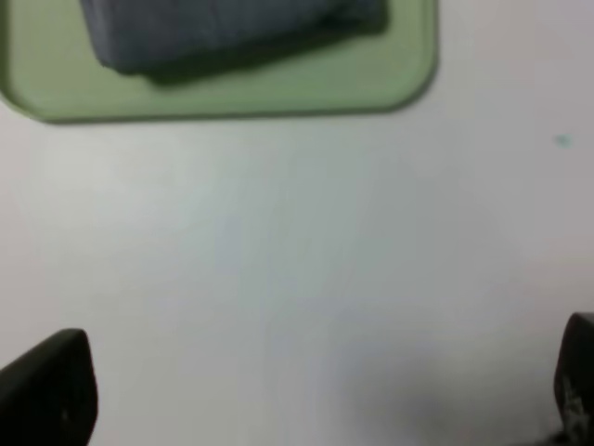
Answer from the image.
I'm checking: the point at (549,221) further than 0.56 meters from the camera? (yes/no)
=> No
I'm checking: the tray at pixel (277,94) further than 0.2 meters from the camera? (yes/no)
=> Yes
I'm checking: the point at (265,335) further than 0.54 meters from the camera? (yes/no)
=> No
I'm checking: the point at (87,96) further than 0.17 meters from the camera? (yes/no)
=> Yes
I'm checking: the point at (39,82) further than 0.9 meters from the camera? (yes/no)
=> No
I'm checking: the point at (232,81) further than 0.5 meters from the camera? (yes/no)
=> No
